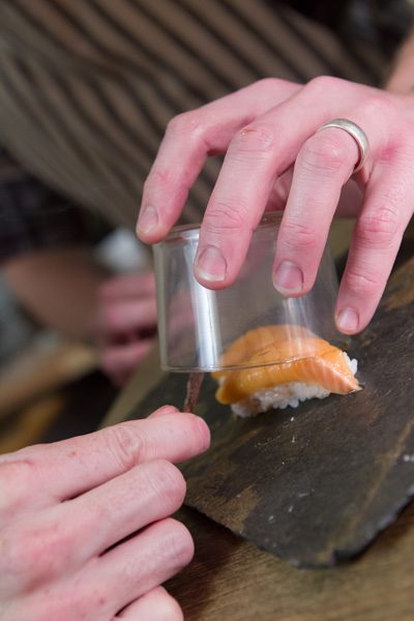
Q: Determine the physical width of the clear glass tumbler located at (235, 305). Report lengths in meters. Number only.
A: 0.079
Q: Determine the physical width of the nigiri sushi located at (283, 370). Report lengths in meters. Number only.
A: 0.036
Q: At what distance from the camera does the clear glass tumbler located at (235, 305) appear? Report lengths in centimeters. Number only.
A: 48.4
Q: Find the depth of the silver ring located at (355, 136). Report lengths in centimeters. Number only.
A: 46.4
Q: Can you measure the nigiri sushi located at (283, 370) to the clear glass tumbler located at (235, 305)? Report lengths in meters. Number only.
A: 0.036
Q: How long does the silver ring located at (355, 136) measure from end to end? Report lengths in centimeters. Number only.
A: 2.1
